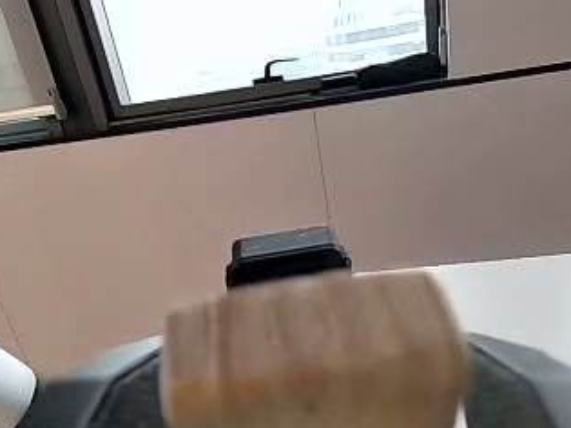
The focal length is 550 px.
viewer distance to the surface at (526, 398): 3 inches.
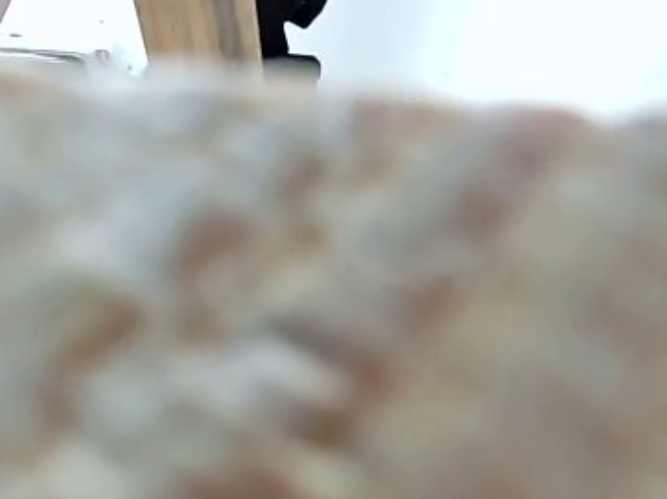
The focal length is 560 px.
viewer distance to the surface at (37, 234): 4 inches.
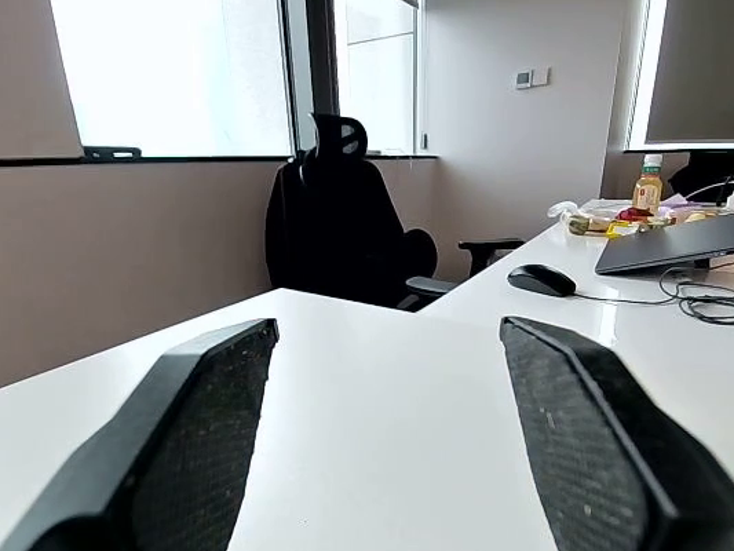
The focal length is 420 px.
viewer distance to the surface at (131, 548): 2 inches.
